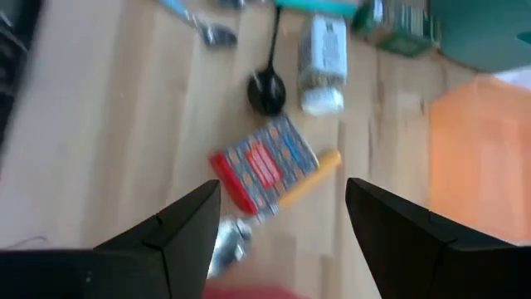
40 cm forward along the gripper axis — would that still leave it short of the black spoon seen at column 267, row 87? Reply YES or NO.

NO

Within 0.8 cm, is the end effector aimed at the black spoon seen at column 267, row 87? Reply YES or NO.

NO

